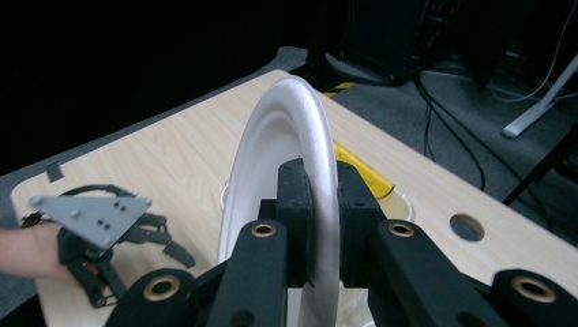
Given the spot at <468, 168> and the plate at <286, 149>, return the one farther from the camera.
=> The spot at <468, 168>.
Figure out whether the spot at <258, 59> or the spot at <563, 40> is nearer the camera.
=> The spot at <258, 59>.
What's the distance to the spot at <405, 42> from the camera position? Roughly is fine.
=> 1.6 metres.
How much distance separates the camera from the spot at <440, 141>? Roughly is fine.
=> 1.5 metres.
what depth is the spot at <476, 126> at
Roughly is fine.
=> 1.6 metres.
